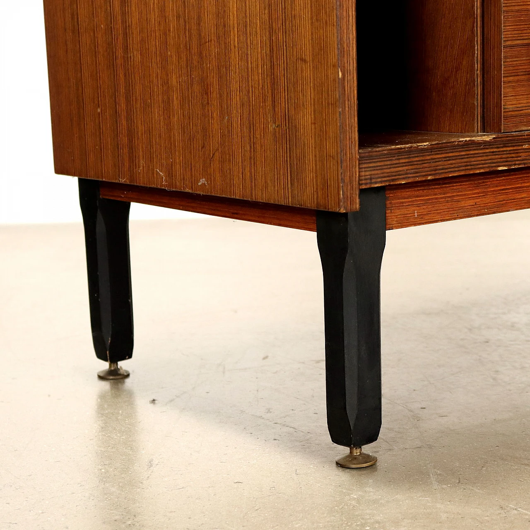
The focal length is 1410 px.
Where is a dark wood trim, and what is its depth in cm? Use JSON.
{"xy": [215, 205], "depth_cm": 114.3}
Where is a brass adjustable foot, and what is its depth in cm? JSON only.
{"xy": [356, 459], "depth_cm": 106.4}
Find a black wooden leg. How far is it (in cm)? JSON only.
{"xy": [352, 319], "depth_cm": 102.6}
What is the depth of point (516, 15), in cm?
103.9
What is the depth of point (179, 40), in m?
1.102
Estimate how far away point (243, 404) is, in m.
1.220
